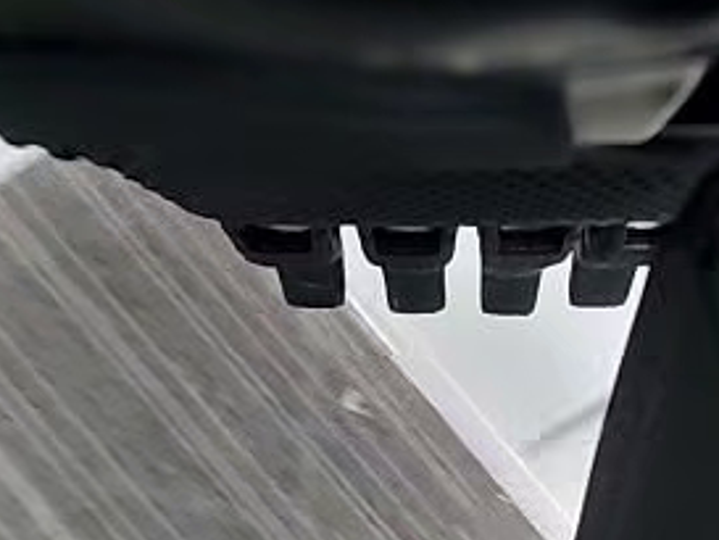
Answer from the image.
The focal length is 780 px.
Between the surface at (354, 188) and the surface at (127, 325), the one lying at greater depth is the surface at (127, 325).
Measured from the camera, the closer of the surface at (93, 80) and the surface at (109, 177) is the surface at (93, 80).
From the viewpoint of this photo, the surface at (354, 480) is 590mm away.
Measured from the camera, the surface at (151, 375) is 612mm away.
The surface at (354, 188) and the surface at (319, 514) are 547mm apart.
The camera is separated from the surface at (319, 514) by 581mm.
